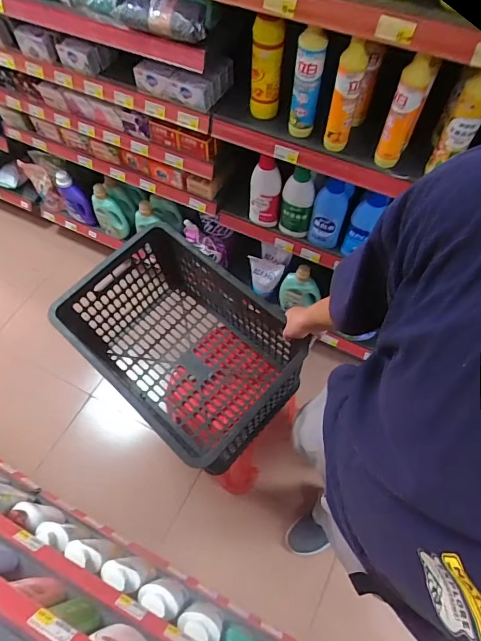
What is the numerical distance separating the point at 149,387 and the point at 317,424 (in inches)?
20.20

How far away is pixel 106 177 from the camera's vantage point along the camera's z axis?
1562mm

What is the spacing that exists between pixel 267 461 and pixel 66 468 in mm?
753

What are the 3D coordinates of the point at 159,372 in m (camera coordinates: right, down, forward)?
(-0.221, 0.142, 1.102)

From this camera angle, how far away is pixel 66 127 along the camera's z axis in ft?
4.456

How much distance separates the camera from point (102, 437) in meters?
1.586

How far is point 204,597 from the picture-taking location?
1126 millimetres

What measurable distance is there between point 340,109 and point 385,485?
74.3cm

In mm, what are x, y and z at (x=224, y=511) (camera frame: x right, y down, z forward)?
(-63, 768, 1622)

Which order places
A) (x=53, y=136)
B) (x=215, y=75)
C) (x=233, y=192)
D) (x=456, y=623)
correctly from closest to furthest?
(x=456, y=623) → (x=215, y=75) → (x=233, y=192) → (x=53, y=136)

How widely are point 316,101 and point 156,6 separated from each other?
0.398 metres

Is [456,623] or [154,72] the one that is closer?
[456,623]

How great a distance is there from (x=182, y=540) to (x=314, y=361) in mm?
870

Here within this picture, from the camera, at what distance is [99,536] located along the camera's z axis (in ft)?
3.854

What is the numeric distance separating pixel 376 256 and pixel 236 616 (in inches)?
45.37

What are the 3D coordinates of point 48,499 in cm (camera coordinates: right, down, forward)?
(-59.5, 55.5, 125.3)

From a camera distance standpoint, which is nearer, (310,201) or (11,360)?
(310,201)

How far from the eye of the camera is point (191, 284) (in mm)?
1147

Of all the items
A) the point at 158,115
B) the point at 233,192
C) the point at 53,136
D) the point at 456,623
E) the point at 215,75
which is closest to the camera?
the point at 456,623

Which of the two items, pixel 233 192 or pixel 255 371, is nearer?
pixel 255 371

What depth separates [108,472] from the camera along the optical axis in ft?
5.180

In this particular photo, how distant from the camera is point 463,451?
0.254 meters

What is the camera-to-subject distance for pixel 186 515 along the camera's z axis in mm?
1590
